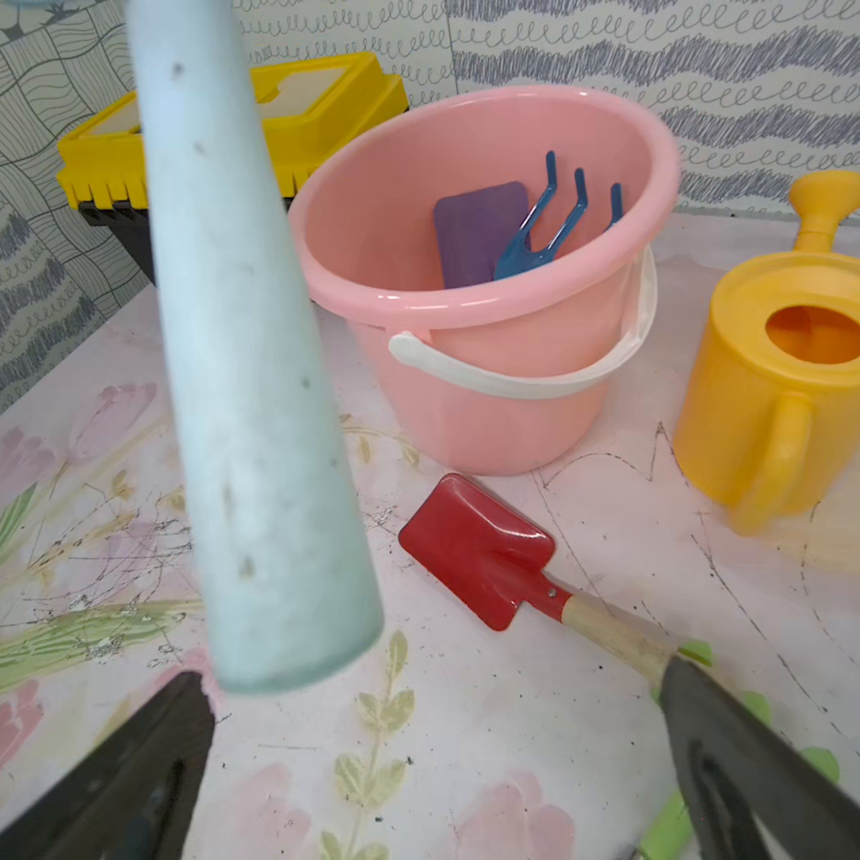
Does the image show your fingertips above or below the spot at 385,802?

above

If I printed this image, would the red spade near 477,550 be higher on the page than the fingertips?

yes

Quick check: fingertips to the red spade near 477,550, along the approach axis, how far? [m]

0.195 m

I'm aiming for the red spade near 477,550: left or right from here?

right

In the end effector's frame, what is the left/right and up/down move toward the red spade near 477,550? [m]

0.031 m to the right / 0.133 m down

